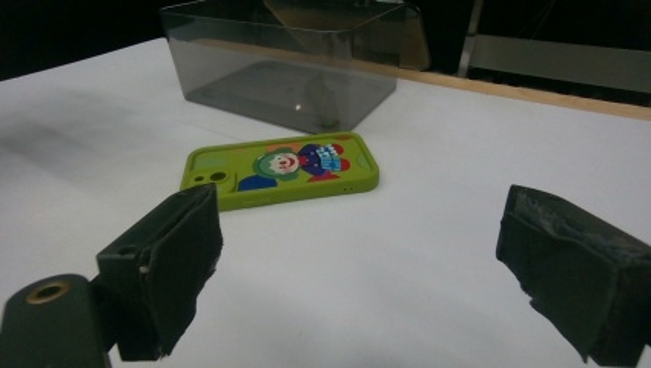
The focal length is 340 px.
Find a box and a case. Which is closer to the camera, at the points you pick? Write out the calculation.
Box: at (286, 62), depth ~ 29.4 cm
Case: at (263, 172), depth ~ 26.0 cm
Depths: 26.0 < 29.4
Closer to the camera: case
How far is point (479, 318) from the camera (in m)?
0.171
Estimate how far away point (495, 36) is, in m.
1.511
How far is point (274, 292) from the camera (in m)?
0.187
